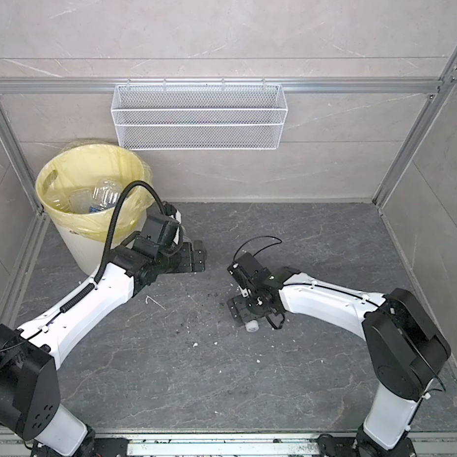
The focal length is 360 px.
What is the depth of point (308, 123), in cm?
104.6
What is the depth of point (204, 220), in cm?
117.8
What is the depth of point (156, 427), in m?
0.79
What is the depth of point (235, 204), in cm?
123.3
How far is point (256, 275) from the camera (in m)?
0.74
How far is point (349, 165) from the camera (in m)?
1.16
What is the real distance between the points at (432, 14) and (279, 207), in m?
0.63
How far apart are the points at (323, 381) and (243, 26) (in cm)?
86.1
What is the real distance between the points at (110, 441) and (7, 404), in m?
0.40
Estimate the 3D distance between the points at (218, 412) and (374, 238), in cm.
73.2
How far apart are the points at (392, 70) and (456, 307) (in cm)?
63.5
